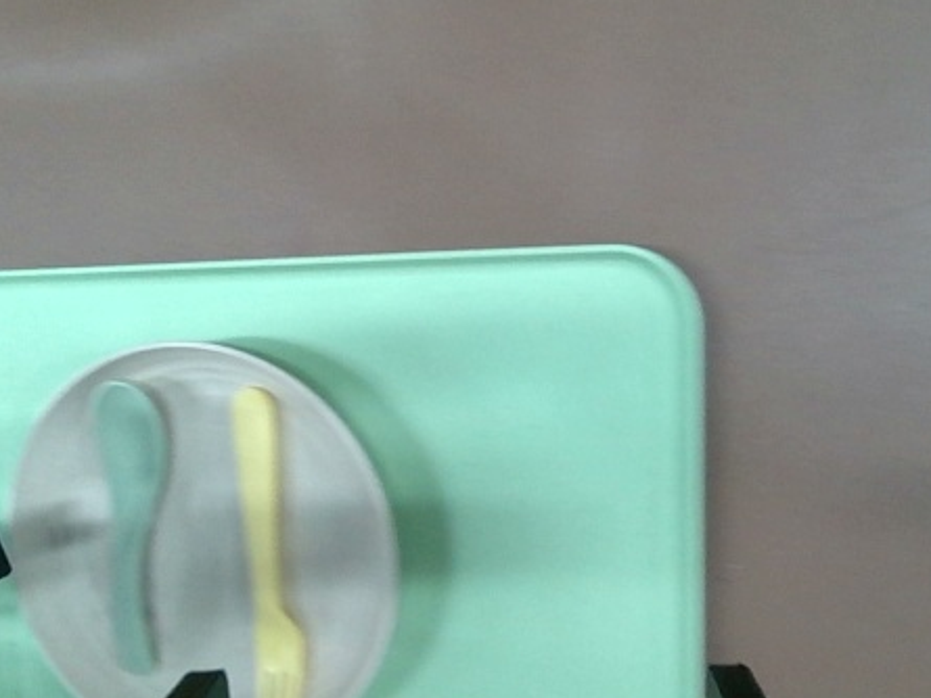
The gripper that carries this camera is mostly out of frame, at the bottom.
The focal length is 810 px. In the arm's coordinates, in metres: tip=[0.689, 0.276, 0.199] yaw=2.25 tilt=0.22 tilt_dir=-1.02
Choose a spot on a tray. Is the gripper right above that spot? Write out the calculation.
Tray: pixel (540, 510)
Going straight down, the gripper lands at: (593, 485)
Error right in the picture ≈ -0.024 m
Error up in the picture ≈ -0.012 m
Picture right, in the arm's axes = (cos(yaw), sin(yaw)) = (cos(2.25), sin(2.25)) = (-0.628, 0.778)
Picture up, in the arm's axes = (-sin(yaw), cos(yaw)) = (-0.778, -0.628)
Move = error right × picture right + error up × picture up = -0.024 × (-0.628, 0.778) + (-0.012) × (-0.778, -0.628) = (0.024, -0.011) m
New position = tip + move = (0.689, 0.276) + (0.024, -0.011) = (0.713, 0.265) m
Length of the move = √(0.024² + (-0.011)²) = 0.026 m
Lined up (within 0.02 m)? 0.026 ≥ 0.02, so no
